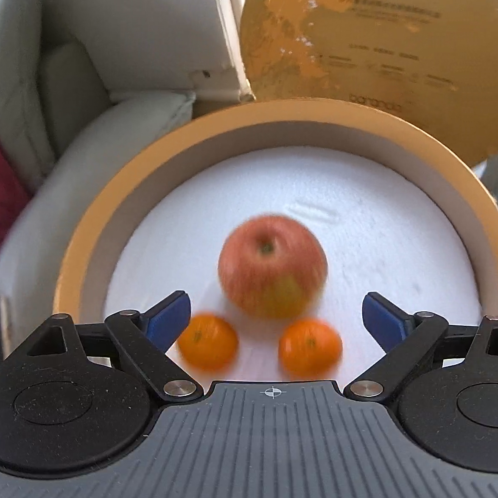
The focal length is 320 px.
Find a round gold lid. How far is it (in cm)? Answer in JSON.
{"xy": [433, 42], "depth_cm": 27.0}
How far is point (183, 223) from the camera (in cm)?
30.1
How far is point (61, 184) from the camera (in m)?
0.409
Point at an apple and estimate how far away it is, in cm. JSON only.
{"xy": [270, 262], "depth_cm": 20.1}
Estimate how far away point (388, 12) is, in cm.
27.5
